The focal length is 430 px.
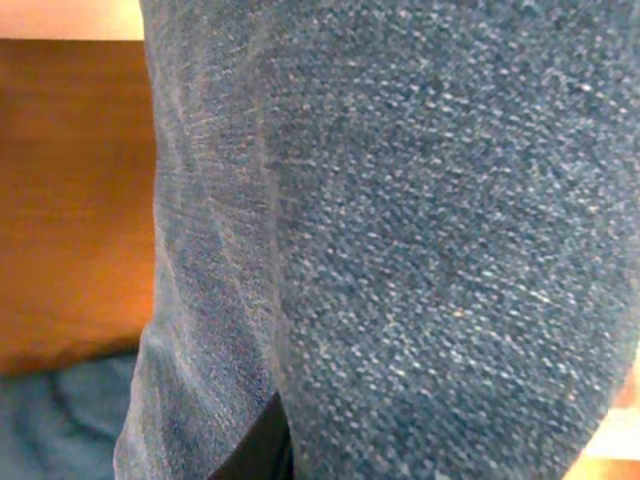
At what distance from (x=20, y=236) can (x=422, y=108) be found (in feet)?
1.976

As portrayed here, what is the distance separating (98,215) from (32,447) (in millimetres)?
251

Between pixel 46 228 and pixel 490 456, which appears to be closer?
pixel 490 456

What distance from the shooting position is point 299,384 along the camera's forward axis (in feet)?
0.221

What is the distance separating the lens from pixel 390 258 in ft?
0.212

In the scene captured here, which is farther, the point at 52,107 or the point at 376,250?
the point at 52,107

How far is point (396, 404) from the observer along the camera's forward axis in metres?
0.062

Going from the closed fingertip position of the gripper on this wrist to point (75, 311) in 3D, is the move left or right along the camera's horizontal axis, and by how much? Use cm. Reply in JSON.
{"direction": "left", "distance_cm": 28.1}

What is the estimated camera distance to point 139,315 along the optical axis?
49.7 centimetres

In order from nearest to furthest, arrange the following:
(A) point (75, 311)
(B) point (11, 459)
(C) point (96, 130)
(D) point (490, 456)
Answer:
(D) point (490, 456) → (B) point (11, 459) → (A) point (75, 311) → (C) point (96, 130)

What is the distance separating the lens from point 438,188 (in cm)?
6.3

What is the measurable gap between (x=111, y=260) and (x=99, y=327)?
7.6 centimetres

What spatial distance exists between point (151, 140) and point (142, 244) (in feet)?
0.439

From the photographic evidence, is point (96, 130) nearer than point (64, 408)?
No

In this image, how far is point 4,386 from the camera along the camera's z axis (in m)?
0.467

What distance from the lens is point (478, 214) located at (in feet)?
0.205

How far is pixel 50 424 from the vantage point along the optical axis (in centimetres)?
44.1

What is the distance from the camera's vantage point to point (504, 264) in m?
0.062

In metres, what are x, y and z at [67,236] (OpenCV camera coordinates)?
(-0.297, -0.004, 0.532)

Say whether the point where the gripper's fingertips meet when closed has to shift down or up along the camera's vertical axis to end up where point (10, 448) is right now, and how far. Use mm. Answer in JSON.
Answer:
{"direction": "down", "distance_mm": 170}

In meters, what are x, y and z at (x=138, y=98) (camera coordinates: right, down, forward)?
(-0.232, -0.182, 0.573)

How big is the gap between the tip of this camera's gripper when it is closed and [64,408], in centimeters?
45.6

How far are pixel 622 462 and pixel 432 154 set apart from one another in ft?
1.587

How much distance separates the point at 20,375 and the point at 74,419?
9.6 centimetres

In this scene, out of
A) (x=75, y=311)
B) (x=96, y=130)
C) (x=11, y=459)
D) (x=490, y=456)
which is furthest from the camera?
(x=96, y=130)

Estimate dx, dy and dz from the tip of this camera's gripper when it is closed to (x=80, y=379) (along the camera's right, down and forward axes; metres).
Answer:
(-0.249, 0.108, 0.363)

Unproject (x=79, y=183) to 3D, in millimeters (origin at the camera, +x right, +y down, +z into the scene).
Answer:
(-292, -69, 549)
